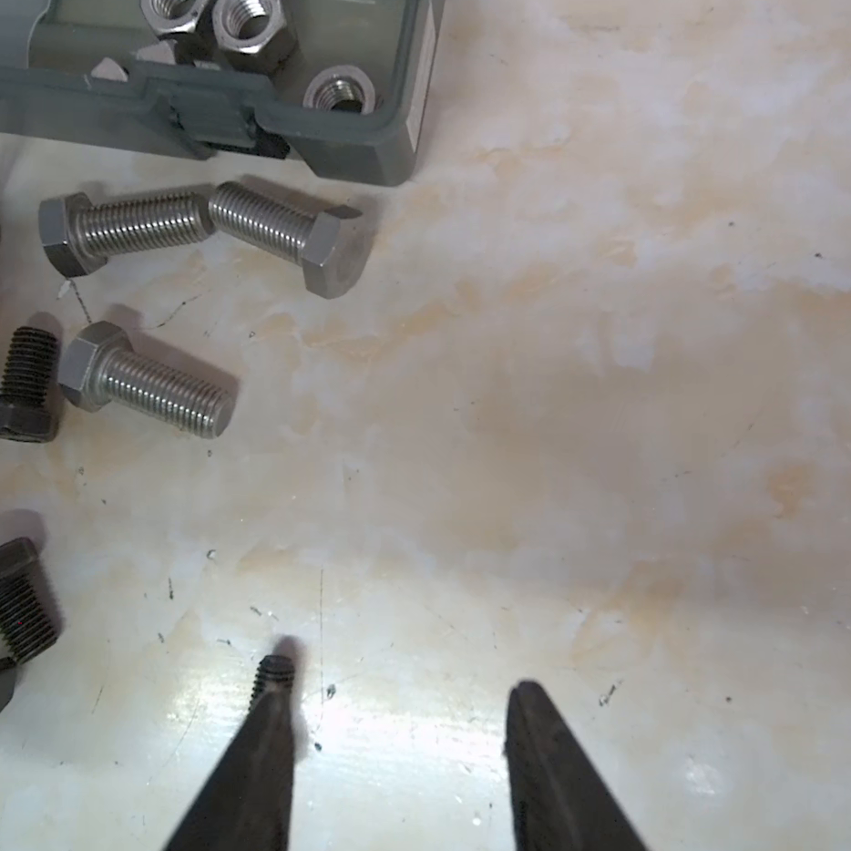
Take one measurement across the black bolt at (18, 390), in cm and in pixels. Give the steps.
Actual size ~ 3.6 cm
Edges: (12, 439), (28, 326)
Size in the image = sqrt((28 - 12)**2 + (439 - 326)**2) = 114 px
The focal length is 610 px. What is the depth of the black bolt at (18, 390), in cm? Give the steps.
Depth = focal length * actual size / size in the image = 610 * 3.6 / 114 = 19.3 cm
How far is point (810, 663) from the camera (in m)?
0.17
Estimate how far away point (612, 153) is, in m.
0.19
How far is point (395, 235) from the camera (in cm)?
20.1
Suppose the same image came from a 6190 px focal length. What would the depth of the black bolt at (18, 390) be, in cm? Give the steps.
Depth = focal length * actual size / size in the image = 6190 * 3.6 / 114 = 195.5 cm
